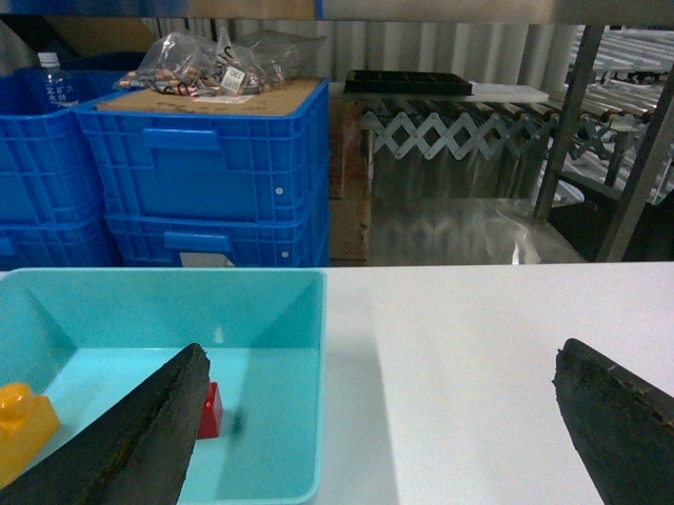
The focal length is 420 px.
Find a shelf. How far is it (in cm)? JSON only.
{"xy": [641, 179], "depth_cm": 96.8}
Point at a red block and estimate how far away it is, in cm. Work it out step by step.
Location: (212, 411)
Opposite edges: (207, 438), (218, 388)
Size in the image = √((218 - 207)² + (438 - 388)²) = 51 px
True size ≈ 4.3 cm
Depth = focal length · true size / size in the image = 420 · 4.3 / 51 = 35.4 cm
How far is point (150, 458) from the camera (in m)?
0.075
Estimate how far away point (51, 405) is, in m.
0.364
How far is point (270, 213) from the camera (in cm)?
63.7
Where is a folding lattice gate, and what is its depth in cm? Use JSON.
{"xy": [474, 130], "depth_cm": 148.4}
